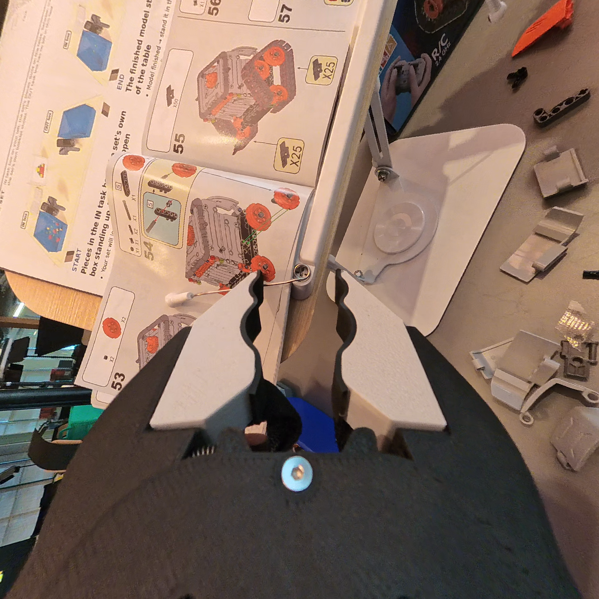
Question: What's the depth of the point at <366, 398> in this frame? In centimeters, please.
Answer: 6.7

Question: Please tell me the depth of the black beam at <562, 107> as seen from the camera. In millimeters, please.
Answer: 205

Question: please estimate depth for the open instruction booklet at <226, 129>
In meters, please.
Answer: 0.162

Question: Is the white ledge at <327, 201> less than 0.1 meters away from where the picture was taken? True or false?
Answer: false

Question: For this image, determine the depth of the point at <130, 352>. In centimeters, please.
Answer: 17.6

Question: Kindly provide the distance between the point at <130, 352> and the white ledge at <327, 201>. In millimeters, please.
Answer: 167

